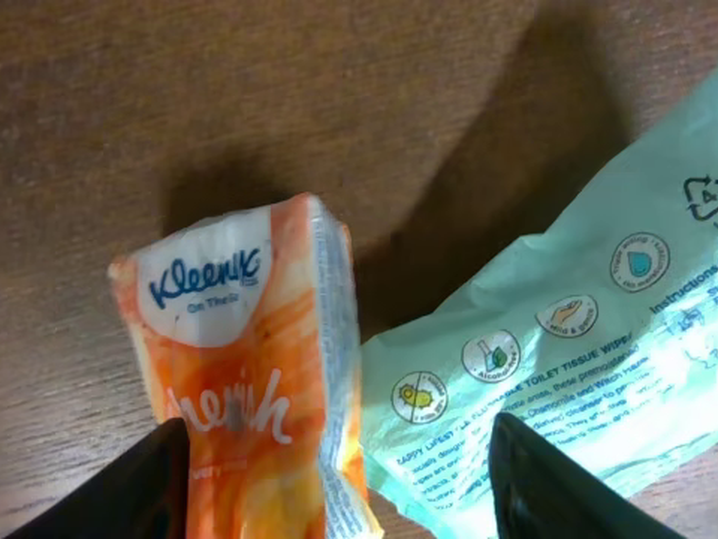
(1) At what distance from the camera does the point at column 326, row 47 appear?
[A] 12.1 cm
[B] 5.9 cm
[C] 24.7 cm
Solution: [A]
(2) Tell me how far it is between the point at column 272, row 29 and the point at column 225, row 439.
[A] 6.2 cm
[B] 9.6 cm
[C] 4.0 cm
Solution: [B]
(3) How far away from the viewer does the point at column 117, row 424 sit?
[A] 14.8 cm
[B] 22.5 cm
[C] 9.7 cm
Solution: [A]
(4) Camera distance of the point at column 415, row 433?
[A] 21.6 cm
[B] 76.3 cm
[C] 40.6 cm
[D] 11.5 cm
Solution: [D]
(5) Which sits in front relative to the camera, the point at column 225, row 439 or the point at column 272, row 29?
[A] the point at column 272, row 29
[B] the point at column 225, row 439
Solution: [B]
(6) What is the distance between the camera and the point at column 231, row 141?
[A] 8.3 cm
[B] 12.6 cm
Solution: [B]
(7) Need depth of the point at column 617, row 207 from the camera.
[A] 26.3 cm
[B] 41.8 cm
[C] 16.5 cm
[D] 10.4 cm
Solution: [D]
